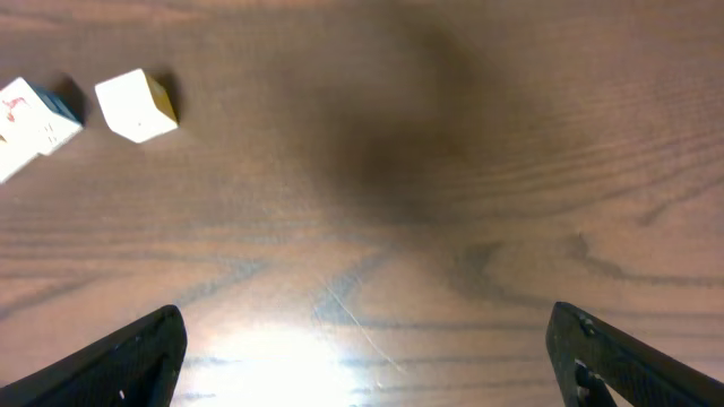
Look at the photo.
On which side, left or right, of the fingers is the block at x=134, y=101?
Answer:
Left.
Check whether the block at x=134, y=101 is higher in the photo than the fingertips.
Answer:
Yes.
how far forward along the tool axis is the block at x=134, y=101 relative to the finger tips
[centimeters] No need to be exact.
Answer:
16 centimeters.
